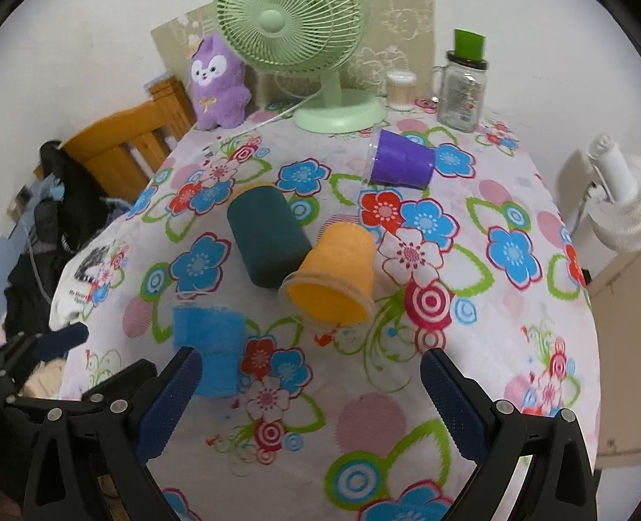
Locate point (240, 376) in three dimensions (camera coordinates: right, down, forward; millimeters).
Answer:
(-73, 106, 219)

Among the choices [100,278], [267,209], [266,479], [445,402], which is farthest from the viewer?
[100,278]

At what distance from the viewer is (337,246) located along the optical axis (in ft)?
0.69

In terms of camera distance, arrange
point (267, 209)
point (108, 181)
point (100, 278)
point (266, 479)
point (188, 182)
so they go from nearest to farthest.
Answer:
point (266, 479)
point (267, 209)
point (100, 278)
point (188, 182)
point (108, 181)

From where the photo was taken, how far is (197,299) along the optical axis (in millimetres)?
270

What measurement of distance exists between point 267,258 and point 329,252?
0.193ft

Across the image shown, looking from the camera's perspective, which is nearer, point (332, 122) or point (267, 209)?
point (267, 209)

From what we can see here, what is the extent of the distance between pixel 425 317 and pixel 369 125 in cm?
33.7

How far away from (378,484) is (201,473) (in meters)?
0.16

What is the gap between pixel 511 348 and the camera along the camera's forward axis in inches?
7.64

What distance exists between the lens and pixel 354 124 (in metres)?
0.40

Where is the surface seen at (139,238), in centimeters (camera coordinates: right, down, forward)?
(-28.3, -3.8, 34.3)

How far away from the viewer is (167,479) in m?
0.16

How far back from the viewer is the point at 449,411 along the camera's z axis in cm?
7.8

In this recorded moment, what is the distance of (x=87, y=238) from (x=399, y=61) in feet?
3.58

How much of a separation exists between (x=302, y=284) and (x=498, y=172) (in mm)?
348

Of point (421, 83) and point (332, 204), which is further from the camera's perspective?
point (421, 83)

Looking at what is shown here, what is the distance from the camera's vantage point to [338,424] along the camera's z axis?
187mm

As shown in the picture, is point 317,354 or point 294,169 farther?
point 294,169

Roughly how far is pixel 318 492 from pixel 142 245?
0.39 meters

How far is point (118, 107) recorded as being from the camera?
19.56 inches

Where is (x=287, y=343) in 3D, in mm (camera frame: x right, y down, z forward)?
(-30, 76, 232)

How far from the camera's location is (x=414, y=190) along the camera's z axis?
1.033 ft
